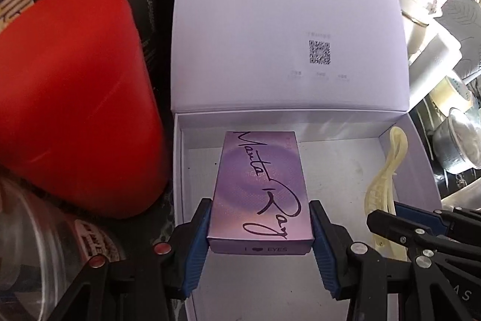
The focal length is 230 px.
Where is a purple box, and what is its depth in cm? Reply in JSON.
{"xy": [260, 208], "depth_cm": 11.1}
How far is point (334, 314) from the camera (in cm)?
15.4
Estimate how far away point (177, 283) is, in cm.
6.5
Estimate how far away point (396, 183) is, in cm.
21.9
